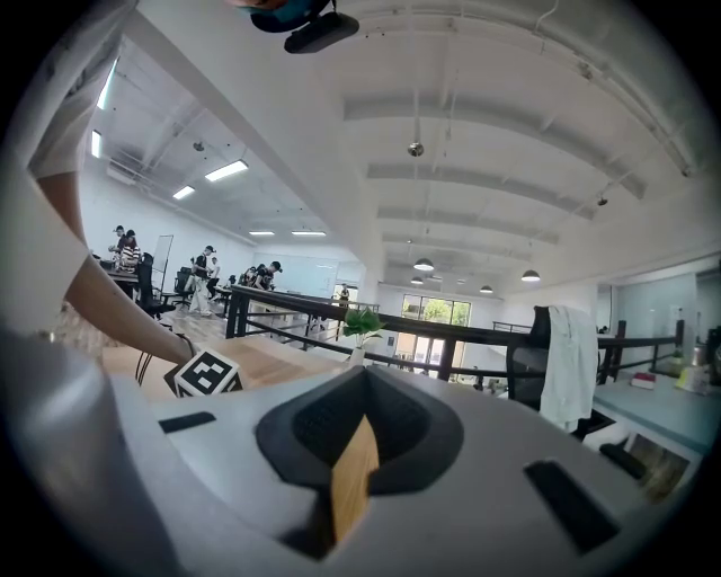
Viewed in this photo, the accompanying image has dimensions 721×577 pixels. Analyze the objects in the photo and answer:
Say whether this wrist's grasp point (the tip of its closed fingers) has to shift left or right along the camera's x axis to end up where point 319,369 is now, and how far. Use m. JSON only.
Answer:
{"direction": "left", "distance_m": 0.182}

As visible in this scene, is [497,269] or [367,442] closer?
[367,442]

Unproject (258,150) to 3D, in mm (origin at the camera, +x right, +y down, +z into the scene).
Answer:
(-904, -1135, 1083)

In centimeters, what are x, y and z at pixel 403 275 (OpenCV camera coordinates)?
(144.1, -32.0, 623.8)

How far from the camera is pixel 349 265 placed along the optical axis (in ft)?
18.384

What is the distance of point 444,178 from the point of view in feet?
9.229

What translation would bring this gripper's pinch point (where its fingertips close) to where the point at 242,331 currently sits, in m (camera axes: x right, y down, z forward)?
(-0.910, 0.306, 0.987)

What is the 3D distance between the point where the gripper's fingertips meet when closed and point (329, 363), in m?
0.712

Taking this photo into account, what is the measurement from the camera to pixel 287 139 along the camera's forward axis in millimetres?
1201

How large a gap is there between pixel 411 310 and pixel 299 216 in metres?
4.934

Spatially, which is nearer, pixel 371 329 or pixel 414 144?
pixel 371 329

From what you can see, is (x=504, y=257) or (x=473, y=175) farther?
(x=504, y=257)

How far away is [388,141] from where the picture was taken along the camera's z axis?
233.0 cm

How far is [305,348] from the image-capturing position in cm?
229.6

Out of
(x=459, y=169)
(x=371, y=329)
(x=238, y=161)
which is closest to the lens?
(x=371, y=329)

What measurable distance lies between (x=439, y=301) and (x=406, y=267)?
177.1cm

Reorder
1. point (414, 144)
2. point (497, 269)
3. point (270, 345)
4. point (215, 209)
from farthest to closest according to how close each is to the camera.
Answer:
point (497, 269)
point (215, 209)
point (414, 144)
point (270, 345)

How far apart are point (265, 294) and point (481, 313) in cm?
693.5

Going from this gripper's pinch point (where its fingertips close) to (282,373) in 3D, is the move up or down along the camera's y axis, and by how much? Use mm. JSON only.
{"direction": "down", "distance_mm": 274}

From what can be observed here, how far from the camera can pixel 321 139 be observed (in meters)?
1.660

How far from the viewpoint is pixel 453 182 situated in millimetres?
2775

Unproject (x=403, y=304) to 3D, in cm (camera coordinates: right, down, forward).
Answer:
(140.7, 75.3, 607.1)

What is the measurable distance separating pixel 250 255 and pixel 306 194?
221.18 inches

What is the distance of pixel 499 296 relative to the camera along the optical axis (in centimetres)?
566.0

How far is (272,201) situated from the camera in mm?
4424

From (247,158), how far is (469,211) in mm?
5252

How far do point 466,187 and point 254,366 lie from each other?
4184mm
